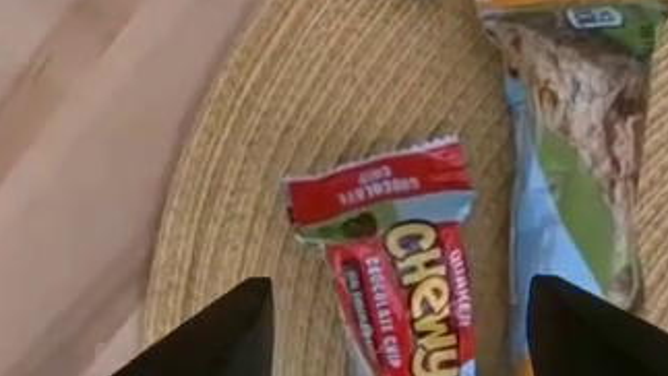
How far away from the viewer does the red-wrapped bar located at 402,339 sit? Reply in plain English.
Estimated at 148 millimeters.
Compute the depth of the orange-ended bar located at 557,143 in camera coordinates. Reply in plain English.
It's roughly 144 millimeters from the lens.
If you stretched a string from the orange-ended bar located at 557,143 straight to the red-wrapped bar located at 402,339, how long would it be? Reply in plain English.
54 millimeters
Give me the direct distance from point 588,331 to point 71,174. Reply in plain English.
130 millimeters or so.
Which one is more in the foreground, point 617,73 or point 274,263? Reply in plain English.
It looks like point 617,73 is nearer.
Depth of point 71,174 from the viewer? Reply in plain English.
Around 167 millimeters.
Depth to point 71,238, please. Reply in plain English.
I'd estimate 168 millimeters.
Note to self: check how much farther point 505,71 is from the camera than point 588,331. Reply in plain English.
About 76 millimeters further away.
